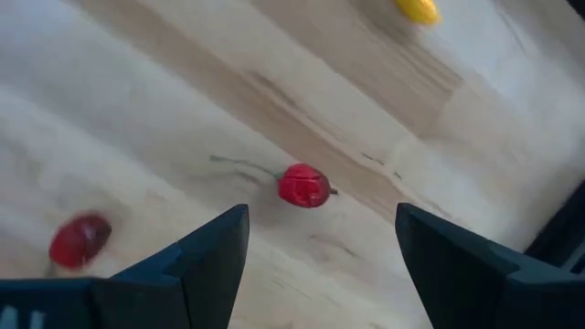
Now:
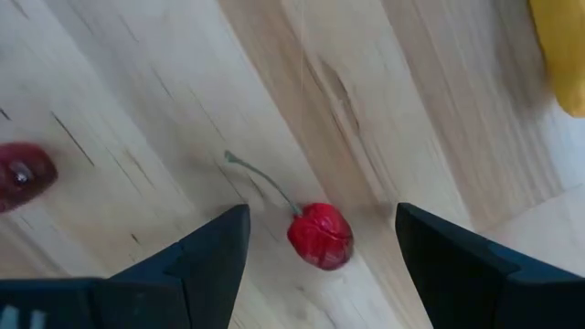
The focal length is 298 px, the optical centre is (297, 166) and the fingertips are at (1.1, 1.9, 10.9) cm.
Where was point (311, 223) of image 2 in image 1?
[289, 178]
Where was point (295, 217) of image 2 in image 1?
[278, 180]
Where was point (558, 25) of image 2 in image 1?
out of view
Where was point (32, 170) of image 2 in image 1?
[95, 229]
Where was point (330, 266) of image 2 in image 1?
[317, 202]
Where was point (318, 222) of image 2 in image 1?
[294, 175]
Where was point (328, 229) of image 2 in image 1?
[303, 176]
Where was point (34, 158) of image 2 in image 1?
[92, 222]
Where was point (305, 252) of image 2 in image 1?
[294, 199]
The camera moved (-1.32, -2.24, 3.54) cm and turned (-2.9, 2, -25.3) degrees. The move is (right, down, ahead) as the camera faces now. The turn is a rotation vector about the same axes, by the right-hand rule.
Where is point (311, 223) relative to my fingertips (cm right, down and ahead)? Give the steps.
In image 1: (289, 178)
Lens distortion: small
Corrected for the turn = (289, 178) rotated by (2.9, -2, 25.3) degrees = (278, 157)
Shift in y = 157 - 223 = -66 px
Pixels from centre = 157 - 166 = -9 px
Depth = (focal length × move down - pixels from centre × move ahead) / shift = (298 × (-2.24) - (-9) × 3.54) / (-66) = (-667.52 - (-31.86)) / (-66) = -635.66 / (-66) = 9.6 cm
Right of the camera = (x - centre x) × depth / focal length = (311 - 297) × 9.6 / 298 = 0.5 cm
Down from the camera = (y - centre y) × depth / focal length = (223 - 166) × 9.6 / 298 = 1.8 cm
From the fingertips = (right, down, depth) - fingertips = (0.5, 1.8, 9.6) - (1.1, 1.9, 10.9) = (-0.6, -0.1, -1.3) cm
Between the fingers? yes
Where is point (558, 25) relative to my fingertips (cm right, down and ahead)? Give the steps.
In image 1: out of view, so can't triangulate
Depth ≈ 9.0 cm
Right of the camera = (x - centre x) × depth / focal length = (558 - 297) × 9.0 / 298 = 7.9 cm
Down from the camera = (y - centre y) × depth / focal length = (25 - 166) × 9.0 / 298 = -4.3 cm
From the fingertips = (right, down, depth) - fingertips = (7.9, -4.3, 9.0) - (1.1, 1.9, 10.9) = (6.8, -6.2, -1.9) cm
Between the fingers? no
